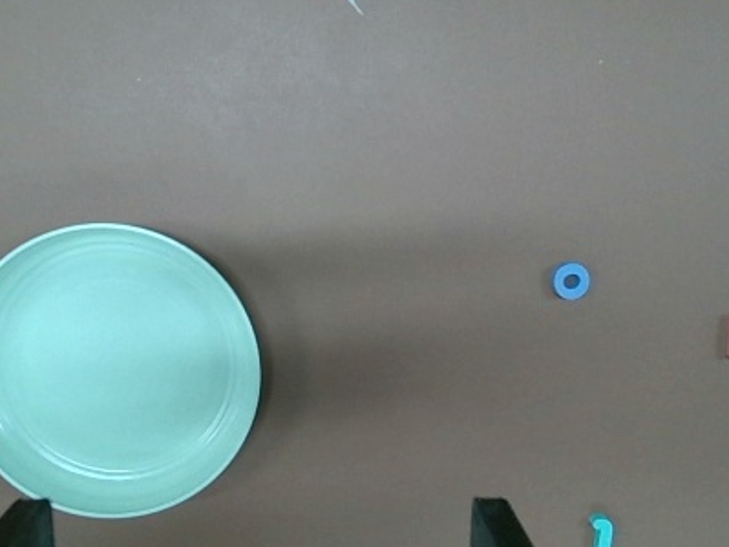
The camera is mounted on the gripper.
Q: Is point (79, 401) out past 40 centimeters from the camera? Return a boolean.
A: true
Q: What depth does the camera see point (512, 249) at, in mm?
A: roughly 492 millimeters
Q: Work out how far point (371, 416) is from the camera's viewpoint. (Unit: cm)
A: roughly 50.2 centimeters
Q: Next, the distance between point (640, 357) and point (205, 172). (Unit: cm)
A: roughly 32.8 centimeters
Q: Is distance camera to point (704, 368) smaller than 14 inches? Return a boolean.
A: false
